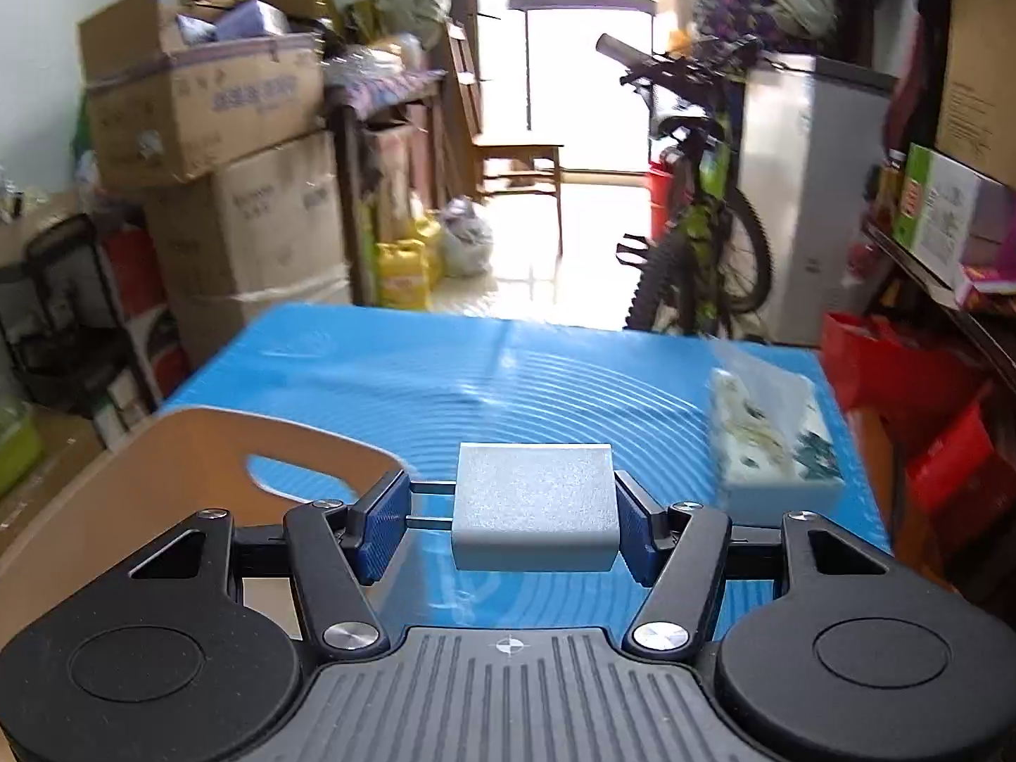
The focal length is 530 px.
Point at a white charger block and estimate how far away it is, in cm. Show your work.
Pixel: (534, 506)
Opposite edges: (453, 507), (619, 508)
Size in pixels = sqrt((619 - 453)^2 + (508 - 507)^2) = 166 px
Actual size: about 3.8 cm
Distance = focal length * actual size / size in pixels = 530 * 3.8 / 166 = 12.1 cm
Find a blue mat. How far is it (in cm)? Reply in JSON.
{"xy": [513, 362], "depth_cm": 52.7}
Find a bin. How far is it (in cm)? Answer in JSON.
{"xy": [182, 474], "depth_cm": 28.6}
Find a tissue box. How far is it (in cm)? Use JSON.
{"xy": [773, 446], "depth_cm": 32.6}
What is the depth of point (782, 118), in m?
1.230
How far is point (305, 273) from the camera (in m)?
1.095
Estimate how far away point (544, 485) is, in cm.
12.1
